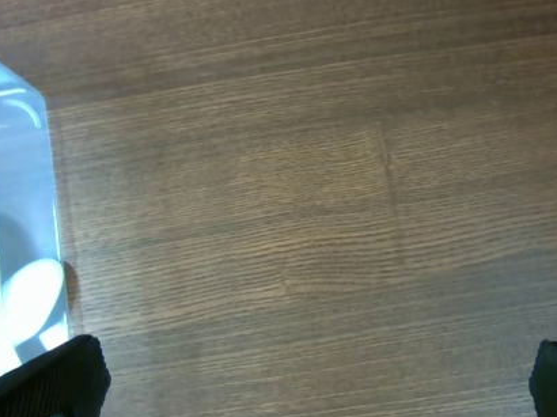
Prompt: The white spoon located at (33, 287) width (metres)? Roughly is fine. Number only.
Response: 0.03

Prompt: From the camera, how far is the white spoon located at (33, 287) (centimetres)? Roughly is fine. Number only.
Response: 25

